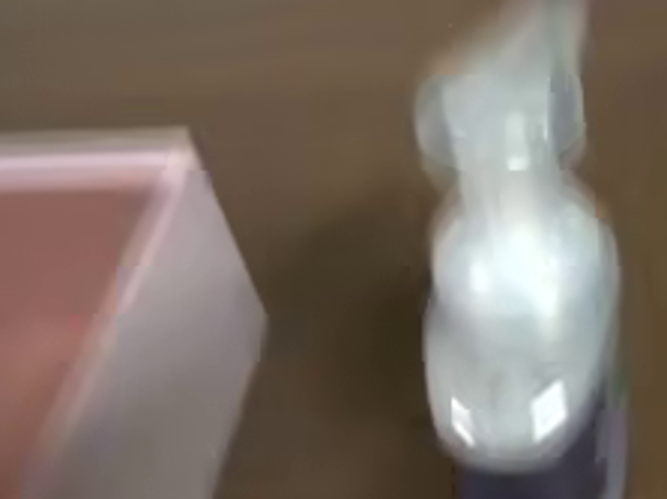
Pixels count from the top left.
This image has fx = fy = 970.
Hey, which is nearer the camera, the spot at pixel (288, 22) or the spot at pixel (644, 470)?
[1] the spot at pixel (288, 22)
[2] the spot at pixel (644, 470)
[2] the spot at pixel (644, 470)
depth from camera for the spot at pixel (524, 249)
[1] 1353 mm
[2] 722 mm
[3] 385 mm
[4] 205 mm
[4] 205 mm
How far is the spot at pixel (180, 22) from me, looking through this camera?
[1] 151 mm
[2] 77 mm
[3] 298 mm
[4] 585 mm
[4] 585 mm
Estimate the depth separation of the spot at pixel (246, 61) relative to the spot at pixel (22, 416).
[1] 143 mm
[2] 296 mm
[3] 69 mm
[1] 143 mm
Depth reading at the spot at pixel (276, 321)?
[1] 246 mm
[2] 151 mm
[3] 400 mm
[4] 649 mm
[3] 400 mm
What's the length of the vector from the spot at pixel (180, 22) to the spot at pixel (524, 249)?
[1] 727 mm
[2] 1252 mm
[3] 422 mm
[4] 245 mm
[3] 422 mm
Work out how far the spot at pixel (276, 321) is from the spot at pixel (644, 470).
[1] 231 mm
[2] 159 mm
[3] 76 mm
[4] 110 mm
[2] 159 mm
